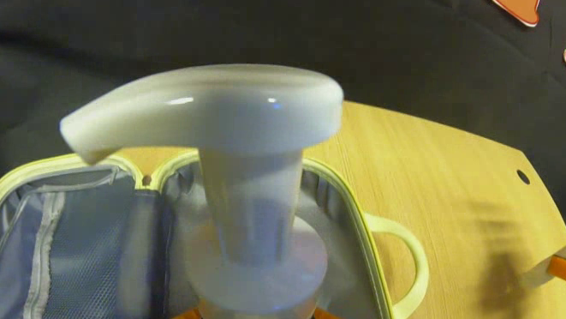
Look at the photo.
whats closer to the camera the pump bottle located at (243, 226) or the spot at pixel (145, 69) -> The pump bottle located at (243, 226) is closer.
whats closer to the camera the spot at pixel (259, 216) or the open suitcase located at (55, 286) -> The spot at pixel (259, 216) is closer.
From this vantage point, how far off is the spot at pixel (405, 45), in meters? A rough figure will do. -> Around 0.44 meters.
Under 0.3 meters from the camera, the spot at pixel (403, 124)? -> Nope
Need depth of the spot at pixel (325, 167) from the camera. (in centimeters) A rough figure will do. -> Somewhere near 30 centimeters.
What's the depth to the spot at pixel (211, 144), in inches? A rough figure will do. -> Somewhere near 2 inches.
